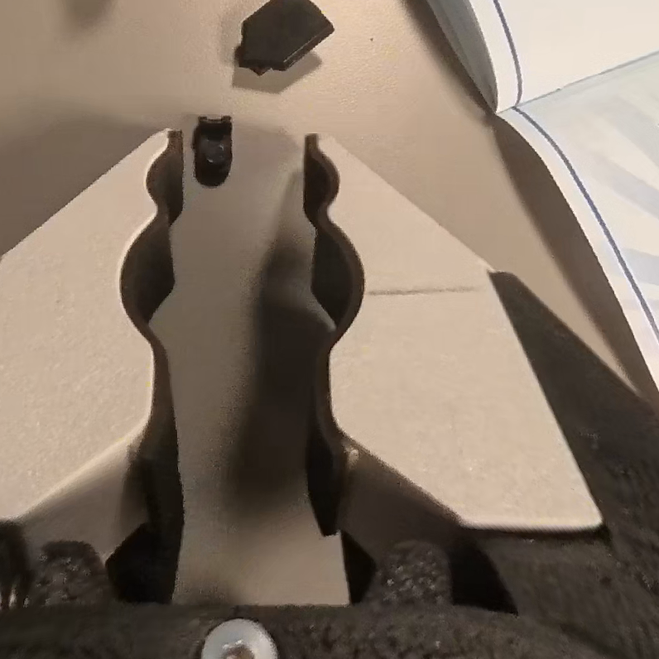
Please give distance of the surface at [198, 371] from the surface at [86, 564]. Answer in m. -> 0.083m
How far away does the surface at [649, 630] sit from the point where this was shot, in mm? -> 66mm
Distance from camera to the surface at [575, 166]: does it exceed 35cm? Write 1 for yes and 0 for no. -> 0
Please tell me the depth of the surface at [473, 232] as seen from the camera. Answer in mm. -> 161mm
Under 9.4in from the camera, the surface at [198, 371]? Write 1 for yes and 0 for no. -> 1
